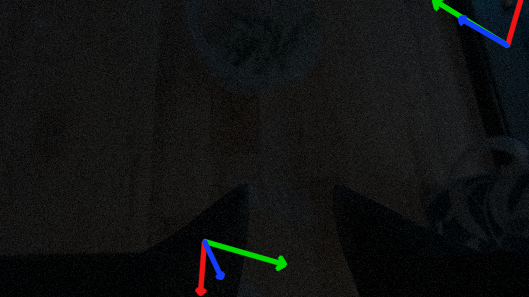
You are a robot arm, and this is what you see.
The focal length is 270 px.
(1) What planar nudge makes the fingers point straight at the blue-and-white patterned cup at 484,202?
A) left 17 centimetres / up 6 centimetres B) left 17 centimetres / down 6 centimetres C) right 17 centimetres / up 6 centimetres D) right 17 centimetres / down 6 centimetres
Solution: D
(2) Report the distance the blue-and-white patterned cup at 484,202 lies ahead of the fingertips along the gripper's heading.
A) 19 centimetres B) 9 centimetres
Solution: B
